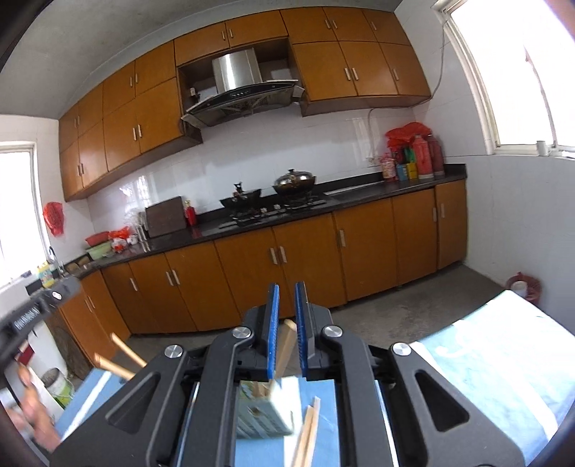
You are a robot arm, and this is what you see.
How far is the surface at (405,102) from where the picture was taken (meters)? Leave out the unit.
1.55
camera to the surface at (244,231) distance pls
Answer in meters. Leave out the unit.
1.35
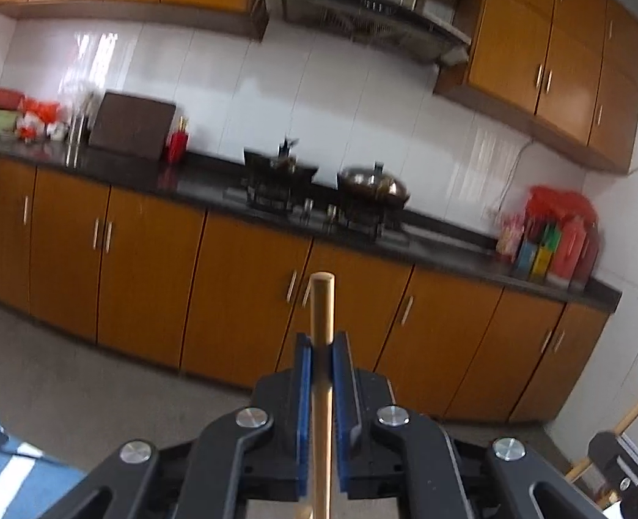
How far is the surface at (416,30) from where the picture was taken (meters)? Leave out the unit.
1.25
camera to the surface at (160,317) distance pls
Answer in meters. Leave out the unit.
1.35
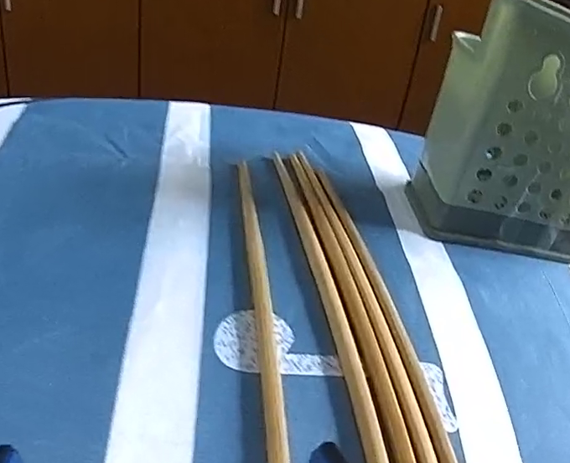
How far is the green perforated utensil holder seen at (545,133) from where the picture was taken (meters)? Leave out the unit.
0.25
camera to the lone chopstick seen at (268,401) distance pls
Answer in meters. Leave out the unit.
0.18
